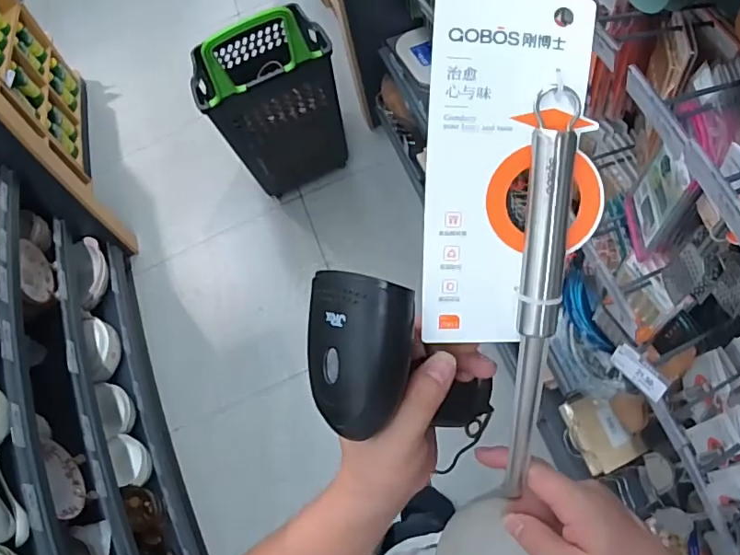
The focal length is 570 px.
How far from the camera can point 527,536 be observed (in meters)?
0.35

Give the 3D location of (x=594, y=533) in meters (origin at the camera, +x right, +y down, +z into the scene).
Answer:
(0.139, 0.161, 0.312)

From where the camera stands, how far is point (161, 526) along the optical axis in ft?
4.52

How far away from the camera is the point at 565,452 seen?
1320mm

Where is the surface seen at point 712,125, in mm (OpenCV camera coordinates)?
(374, -182, 535)

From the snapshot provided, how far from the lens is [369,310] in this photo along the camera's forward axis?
0.29 metres

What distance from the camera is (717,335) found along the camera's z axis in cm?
79.5

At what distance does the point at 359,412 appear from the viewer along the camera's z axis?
0.978 feet

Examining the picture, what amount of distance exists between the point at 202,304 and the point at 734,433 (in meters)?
1.54

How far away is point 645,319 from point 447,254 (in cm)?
71.0

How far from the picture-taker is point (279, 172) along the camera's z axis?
1827 millimetres

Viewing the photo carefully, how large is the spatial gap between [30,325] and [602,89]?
1.54 m

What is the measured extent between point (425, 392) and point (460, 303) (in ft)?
0.17

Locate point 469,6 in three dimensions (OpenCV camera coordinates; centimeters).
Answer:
(4.1, -12.5, 23.5)

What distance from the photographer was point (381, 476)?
0.32 metres

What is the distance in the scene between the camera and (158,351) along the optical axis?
1775 mm

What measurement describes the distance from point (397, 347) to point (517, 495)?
14.7 centimetres
